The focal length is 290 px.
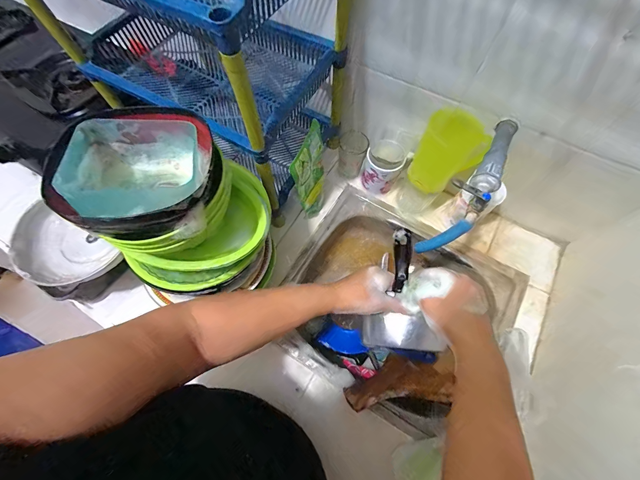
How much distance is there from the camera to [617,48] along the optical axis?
13.58 inches

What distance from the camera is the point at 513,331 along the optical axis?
0.547 metres

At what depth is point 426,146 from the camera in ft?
1.666

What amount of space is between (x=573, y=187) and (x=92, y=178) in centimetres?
76.1

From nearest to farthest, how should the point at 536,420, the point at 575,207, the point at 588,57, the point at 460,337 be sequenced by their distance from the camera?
1. the point at 460,337
2. the point at 588,57
3. the point at 536,420
4. the point at 575,207

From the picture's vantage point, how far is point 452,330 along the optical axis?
0.334 meters

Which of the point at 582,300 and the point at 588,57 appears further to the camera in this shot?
the point at 582,300

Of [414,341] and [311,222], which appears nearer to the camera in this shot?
[414,341]

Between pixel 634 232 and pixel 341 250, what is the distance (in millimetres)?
524

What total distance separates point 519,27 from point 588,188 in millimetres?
311

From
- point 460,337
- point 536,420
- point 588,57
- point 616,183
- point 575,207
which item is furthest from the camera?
point 575,207

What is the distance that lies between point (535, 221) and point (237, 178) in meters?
0.626

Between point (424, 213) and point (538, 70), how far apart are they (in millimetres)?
310

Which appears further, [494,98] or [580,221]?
[580,221]

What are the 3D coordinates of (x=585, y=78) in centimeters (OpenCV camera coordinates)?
(35.3, -21.5, 38.3)

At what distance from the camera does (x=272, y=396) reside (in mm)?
503

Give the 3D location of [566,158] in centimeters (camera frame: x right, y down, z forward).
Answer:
(41.0, -13.6, 47.9)

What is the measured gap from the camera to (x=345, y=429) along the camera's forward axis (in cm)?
48.8

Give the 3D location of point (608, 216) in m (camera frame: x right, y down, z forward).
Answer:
(0.528, -0.043, 0.528)

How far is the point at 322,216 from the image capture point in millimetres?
654

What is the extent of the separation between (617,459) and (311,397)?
1.298ft

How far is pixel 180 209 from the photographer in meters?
0.291

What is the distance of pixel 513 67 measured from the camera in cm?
41.4
